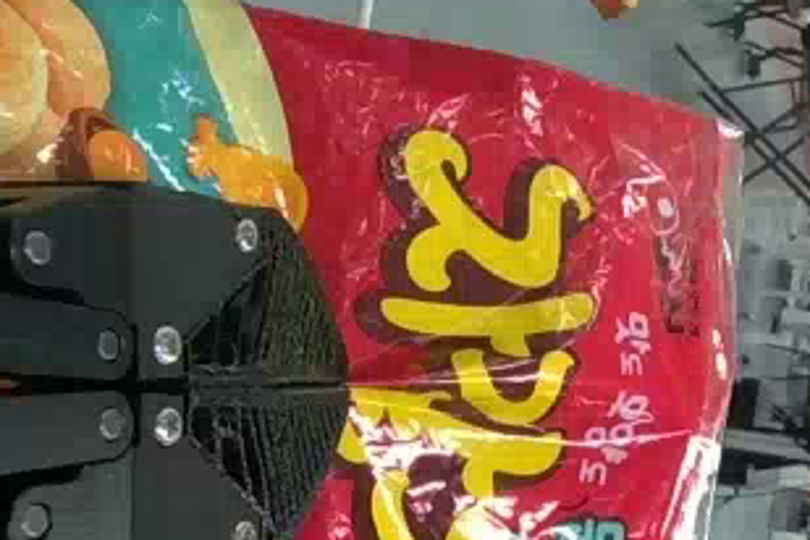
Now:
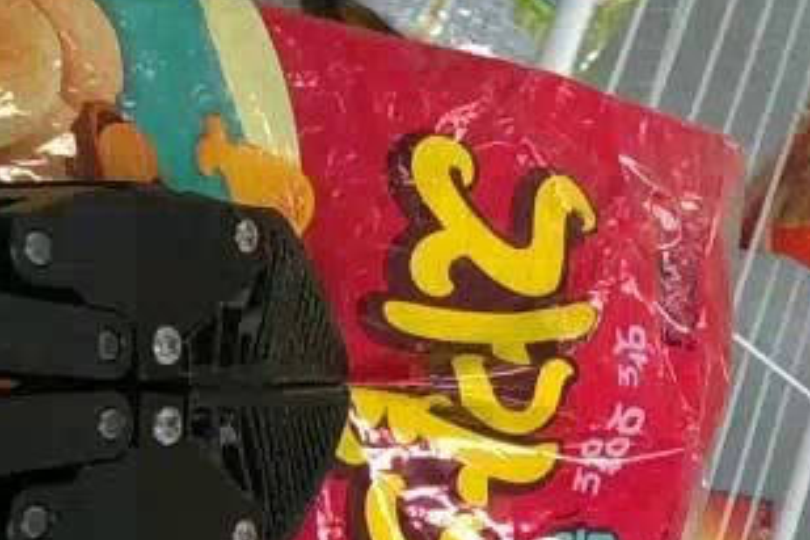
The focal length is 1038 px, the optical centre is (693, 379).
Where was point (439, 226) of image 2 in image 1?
moved
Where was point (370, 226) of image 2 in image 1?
moved
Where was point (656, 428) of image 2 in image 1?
moved
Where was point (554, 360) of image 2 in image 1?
moved
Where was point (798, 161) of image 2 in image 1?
out of view
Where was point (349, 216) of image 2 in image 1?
moved
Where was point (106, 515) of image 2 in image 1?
on the gripper
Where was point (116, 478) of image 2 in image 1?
on the gripper
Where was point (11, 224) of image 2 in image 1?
on the gripper
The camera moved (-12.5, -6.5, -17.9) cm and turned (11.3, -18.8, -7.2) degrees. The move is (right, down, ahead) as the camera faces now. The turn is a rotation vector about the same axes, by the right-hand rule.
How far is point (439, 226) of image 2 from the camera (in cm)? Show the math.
Match in image 1: it moved, so can't triangulate
Estimated depth ~ 18.1 cm
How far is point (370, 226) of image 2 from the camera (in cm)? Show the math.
Match in image 1: it moved, so can't triangulate
Estimated depth ~ 17.6 cm
